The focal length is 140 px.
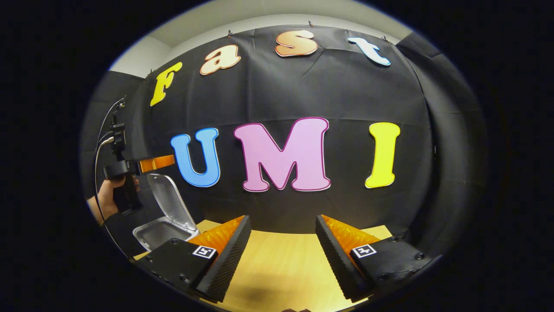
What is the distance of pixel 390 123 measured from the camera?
401 millimetres

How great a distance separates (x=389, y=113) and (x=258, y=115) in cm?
54.1

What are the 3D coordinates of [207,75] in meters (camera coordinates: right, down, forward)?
(-0.345, -0.474, 0.489)

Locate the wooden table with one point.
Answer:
[281,268]

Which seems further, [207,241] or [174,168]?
[174,168]

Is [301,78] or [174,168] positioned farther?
[174,168]

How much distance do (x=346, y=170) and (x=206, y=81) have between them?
2.514ft

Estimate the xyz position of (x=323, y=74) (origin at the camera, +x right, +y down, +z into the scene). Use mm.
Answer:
(176, -381, 420)

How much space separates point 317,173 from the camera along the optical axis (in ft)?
1.62

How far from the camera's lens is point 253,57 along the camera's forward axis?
0.45 meters

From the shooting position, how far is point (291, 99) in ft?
1.50

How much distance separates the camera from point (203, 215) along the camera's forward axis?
70.5 centimetres

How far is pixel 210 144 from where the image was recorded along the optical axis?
0.54 metres

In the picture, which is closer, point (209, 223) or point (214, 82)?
point (214, 82)

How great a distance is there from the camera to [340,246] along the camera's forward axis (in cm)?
7.5

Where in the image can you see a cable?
(101, 138)

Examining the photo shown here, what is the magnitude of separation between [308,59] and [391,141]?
510 millimetres

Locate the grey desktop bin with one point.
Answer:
(158, 229)

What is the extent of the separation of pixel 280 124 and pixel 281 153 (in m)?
0.12

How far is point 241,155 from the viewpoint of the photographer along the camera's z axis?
0.53 metres
